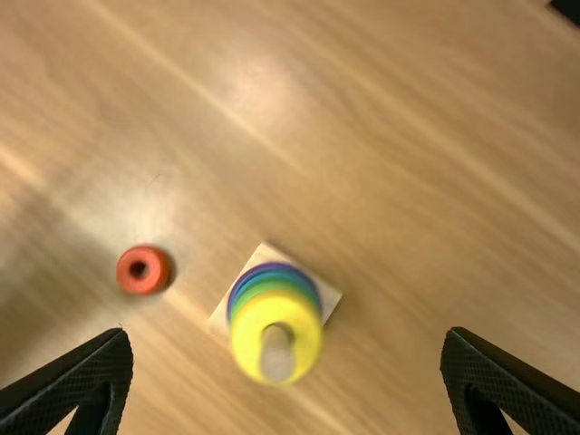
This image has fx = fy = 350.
[request] Please determine how far apart pixel column 403, row 181 and the peg @ column 276, row 354 are. (Unit: inches) Answer in a sentence.
[reply] My estimate is 9.5in.
[request] pixel column 528, row 318 or the peg @ column 276, row 354 nearer to camera
Answer in a sentence.
[reply] It's the peg @ column 276, row 354.
[request] What distance separates pixel column 163, row 407 from the camera in inches? Tell me briefly.
[reply] Approximately 12.0in.
[request] If I'm looking through this camera, how far away is pixel column 453, row 56 in inches? Tell me briefly.
[reply] 13.7in or so.
[request] In this picture, how far from the camera is pixel column 575, row 272 in inches? Tell me briefly.
[reply] 13.0in.
[request] Does pixel column 79, row 353 sit beyond the 6.7in mark from the camera?
[reply] no
